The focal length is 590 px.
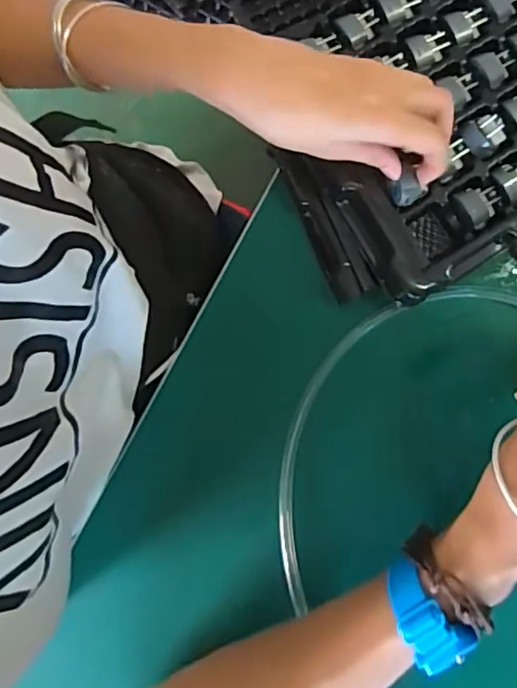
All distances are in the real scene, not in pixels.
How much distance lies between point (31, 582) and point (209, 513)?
0.14m

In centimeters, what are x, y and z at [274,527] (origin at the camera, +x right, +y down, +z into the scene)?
(1.7, 11.0, 43.8)

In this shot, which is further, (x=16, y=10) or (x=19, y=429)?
(x=16, y=10)

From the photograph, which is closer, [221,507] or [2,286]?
[2,286]

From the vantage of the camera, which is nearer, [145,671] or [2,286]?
[2,286]

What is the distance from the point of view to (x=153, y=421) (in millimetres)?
471

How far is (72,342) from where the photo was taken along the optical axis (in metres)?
0.33

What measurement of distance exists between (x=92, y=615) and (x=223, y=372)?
0.16 metres

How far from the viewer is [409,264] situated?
1.212 ft

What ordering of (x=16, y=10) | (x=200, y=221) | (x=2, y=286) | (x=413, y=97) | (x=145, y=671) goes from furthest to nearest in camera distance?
(x=200, y=221) > (x=145, y=671) > (x=16, y=10) > (x=413, y=97) > (x=2, y=286)

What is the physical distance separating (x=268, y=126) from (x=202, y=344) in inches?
8.08

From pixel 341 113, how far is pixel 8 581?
0.865 ft

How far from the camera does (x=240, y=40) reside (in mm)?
295

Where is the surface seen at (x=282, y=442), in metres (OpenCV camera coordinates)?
(0.022, 0.061, 0.448)

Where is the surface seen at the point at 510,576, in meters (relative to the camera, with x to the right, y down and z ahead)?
(0.139, 0.119, 0.344)

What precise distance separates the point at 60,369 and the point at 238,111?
0.513ft

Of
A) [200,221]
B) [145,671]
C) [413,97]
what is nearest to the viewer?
[413,97]

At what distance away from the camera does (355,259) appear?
0.40 m

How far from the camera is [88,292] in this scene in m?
0.32

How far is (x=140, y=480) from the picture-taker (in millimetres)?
469

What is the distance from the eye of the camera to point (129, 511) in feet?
1.53

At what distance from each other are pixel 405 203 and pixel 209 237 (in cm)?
23.4

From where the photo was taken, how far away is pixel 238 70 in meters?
0.29
